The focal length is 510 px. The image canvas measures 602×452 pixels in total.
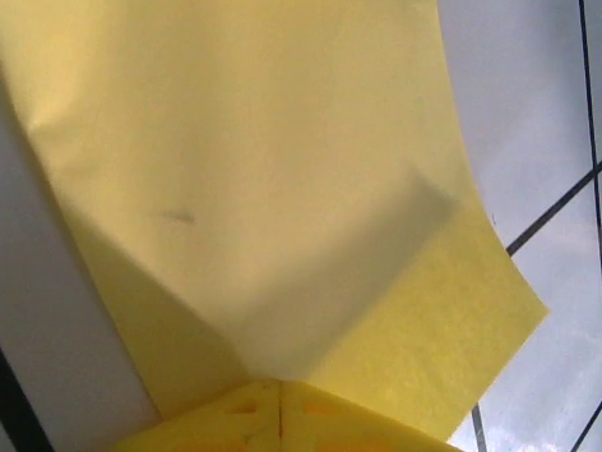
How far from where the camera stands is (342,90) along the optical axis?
10.2cm

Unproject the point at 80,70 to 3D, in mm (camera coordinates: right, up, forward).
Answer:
(-30, 21, 68)

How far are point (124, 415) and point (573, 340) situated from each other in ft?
0.575

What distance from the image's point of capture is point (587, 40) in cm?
18.2

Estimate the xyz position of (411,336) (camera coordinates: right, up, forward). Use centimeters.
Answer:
(2.6, -2.6, 12.1)

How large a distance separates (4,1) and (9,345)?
44 millimetres

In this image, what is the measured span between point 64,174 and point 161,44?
2.5cm

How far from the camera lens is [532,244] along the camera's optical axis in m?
0.165

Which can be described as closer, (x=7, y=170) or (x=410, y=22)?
(x=7, y=170)

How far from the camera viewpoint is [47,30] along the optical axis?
0.064 metres

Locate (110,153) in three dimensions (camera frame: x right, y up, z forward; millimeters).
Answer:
(-28, 10, 71)

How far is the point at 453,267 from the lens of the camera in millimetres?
131

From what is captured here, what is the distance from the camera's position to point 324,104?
0.099 m

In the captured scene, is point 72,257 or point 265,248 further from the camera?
point 265,248

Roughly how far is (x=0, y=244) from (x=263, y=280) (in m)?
0.044

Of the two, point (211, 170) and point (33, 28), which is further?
point (211, 170)

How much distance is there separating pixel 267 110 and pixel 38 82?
0.127ft

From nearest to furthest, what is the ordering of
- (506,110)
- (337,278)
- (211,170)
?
(211,170) → (337,278) → (506,110)

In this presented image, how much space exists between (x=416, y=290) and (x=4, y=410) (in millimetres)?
89

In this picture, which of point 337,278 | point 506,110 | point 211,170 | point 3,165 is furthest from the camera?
point 506,110

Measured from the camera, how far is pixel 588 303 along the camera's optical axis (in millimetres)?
202

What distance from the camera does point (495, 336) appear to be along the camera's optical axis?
14.5 cm

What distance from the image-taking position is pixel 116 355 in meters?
0.075
